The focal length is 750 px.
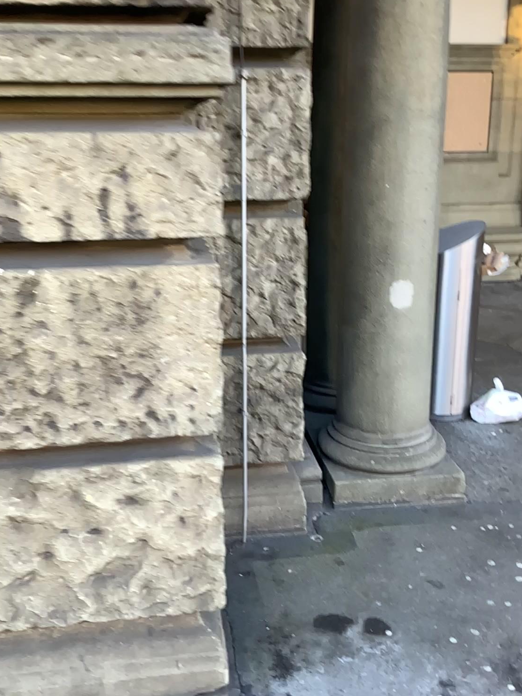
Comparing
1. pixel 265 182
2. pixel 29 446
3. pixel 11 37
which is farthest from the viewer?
pixel 265 182

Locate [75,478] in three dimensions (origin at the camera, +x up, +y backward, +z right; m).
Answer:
(-0.33, -1.90, -0.47)

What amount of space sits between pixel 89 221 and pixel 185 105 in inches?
13.8

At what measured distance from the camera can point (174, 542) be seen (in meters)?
1.99

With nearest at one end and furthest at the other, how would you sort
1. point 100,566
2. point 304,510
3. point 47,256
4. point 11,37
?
point 11,37
point 47,256
point 100,566
point 304,510

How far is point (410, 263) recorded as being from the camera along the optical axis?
9.89 ft

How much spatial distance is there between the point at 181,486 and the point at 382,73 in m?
1.78

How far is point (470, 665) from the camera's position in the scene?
2.27m

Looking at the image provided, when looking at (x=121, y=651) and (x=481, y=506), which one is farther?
(x=481, y=506)

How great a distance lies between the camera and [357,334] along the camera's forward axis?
315cm

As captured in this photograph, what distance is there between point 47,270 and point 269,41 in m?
1.21

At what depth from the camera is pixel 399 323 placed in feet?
10.1

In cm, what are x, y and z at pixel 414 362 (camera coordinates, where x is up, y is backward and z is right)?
(-6, -315, 65)

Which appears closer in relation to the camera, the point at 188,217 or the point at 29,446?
the point at 188,217

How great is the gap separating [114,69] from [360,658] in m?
1.80

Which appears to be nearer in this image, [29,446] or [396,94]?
[29,446]

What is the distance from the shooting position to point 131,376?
1841mm

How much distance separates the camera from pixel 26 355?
178cm

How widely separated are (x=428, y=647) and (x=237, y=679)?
60cm

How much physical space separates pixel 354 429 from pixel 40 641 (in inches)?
66.2

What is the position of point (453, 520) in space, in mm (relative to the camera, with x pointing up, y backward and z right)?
(-697, -3060, 775)

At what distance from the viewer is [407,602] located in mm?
2560

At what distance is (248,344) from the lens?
2.75 m
